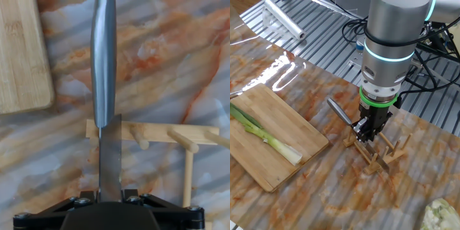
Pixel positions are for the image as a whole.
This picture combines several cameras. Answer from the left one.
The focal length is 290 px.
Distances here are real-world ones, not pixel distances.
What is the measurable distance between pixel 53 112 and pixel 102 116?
4.19 inches

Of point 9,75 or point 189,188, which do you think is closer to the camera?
point 9,75

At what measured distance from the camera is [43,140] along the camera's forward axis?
35.1cm

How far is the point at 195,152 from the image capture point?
252mm

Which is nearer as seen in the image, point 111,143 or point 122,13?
point 111,143

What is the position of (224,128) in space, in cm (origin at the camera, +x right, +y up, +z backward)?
(13.5, -1.6, -35.9)

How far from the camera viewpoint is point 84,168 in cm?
35.4

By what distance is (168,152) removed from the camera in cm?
35.7

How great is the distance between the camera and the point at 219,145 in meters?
0.36

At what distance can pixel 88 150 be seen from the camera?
0.35 meters

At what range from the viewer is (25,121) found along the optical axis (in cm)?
34.8

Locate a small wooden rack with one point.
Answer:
(185,138)

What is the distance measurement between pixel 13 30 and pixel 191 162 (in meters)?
0.26

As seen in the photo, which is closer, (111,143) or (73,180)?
(111,143)

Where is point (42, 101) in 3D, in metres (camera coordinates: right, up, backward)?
(-0.083, 0.015, -0.331)

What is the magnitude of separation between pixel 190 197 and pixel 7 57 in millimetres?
273

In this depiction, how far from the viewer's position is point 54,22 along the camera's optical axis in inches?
13.51

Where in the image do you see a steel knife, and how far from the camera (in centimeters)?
(103, 57), 25.5 centimeters

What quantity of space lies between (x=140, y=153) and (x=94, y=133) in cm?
6.3
